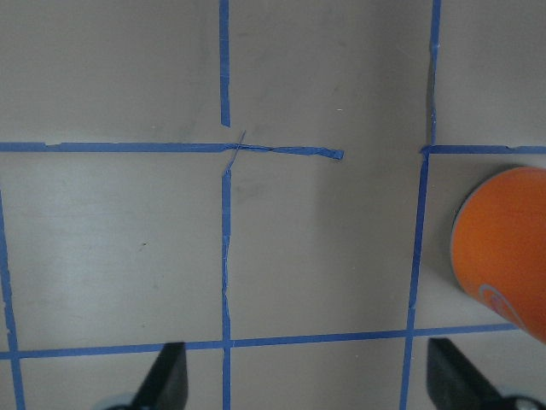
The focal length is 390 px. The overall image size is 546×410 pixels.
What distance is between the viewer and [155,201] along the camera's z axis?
0.44 metres

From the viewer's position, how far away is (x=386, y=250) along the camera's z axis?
49.2 centimetres

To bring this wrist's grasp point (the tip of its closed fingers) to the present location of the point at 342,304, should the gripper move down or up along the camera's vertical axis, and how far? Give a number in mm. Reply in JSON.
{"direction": "down", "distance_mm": 69}

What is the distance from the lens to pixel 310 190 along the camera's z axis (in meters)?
0.47

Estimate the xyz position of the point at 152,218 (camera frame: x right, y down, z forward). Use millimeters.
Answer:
(-142, 18, 446)

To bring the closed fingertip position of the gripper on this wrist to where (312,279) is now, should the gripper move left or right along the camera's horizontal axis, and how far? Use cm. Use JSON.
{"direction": "right", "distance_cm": 3.2}

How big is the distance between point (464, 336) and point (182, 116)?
46.0 centimetres

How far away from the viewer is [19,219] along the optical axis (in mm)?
426

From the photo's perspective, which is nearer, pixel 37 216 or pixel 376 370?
pixel 37 216

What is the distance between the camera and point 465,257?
46.4cm

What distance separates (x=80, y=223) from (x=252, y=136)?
0.703 feet

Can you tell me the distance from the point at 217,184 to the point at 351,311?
0.23 m

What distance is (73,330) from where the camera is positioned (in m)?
0.46

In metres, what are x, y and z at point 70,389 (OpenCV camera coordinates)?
(-0.251, 0.225, 0.473)

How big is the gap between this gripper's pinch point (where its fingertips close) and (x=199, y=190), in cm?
31.3

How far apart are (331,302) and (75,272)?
11.98 inches

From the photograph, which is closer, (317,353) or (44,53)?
(44,53)

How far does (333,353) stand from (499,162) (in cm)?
31.9

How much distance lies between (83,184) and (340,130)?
293mm

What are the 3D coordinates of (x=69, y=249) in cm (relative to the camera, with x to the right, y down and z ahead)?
(-23.3, 5.3, 44.0)

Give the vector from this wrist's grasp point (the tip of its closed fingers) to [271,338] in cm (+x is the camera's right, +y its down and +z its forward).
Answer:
(-1.9, 11.1, 33.5)

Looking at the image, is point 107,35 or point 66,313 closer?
point 107,35

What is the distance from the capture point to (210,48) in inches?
16.53

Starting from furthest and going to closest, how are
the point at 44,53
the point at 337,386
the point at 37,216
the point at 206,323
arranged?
1. the point at 337,386
2. the point at 206,323
3. the point at 37,216
4. the point at 44,53

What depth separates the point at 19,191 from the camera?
0.42m

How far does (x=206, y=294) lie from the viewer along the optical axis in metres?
0.47

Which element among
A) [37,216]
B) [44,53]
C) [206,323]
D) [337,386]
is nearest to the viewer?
[44,53]
